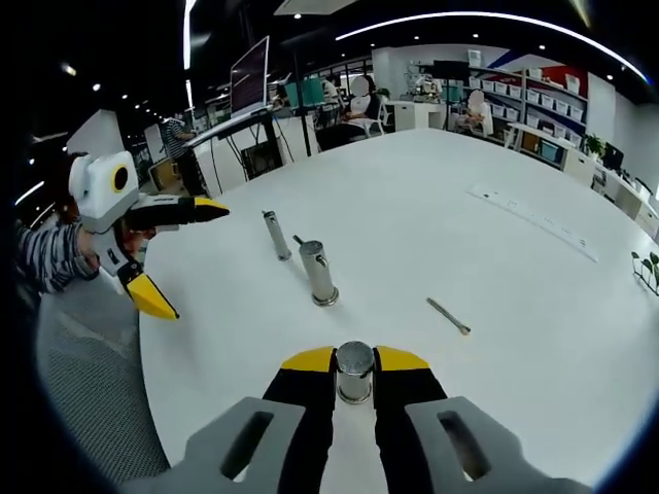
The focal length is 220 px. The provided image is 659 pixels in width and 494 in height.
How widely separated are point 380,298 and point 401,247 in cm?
8.0

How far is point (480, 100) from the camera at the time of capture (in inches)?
105.84

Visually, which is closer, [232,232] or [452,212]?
[452,212]

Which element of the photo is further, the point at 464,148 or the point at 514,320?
the point at 464,148

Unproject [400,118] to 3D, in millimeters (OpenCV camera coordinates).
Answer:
(858, -2046, 2835)

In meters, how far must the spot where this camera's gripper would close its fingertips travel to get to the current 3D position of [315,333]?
0.066

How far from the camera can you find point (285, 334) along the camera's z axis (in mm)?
185

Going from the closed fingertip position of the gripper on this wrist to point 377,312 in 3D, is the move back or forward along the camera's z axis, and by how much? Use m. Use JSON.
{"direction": "forward", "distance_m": 0.069}

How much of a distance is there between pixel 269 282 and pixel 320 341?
98 millimetres

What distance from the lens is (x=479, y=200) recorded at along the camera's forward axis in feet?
1.077

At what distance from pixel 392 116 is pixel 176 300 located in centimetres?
366.8

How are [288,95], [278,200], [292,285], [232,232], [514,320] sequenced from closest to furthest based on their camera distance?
[514,320] → [292,285] → [232,232] → [278,200] → [288,95]

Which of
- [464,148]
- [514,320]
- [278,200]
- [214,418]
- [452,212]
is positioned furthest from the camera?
[464,148]

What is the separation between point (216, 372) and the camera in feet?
0.507

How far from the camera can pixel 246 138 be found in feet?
5.510

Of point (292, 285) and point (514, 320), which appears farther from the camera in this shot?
point (292, 285)

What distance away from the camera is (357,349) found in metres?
0.108

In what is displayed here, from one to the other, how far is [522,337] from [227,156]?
219.1 cm

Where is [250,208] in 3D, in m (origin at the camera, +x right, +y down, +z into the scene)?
(-0.180, -0.084, 0.388)

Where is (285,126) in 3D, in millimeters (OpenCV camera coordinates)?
(-557, -1200, 1783)

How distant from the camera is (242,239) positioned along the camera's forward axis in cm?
31.1

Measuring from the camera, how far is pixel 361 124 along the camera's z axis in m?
2.123

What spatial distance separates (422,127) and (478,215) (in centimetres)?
330.9

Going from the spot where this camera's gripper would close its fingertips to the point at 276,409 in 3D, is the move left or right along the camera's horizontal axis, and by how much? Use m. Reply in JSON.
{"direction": "left", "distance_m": 0.025}

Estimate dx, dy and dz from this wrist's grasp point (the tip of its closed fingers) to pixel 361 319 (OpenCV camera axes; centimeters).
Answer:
(1.2, -0.1, 6.5)

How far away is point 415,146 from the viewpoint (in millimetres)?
605

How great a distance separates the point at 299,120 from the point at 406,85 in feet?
13.768
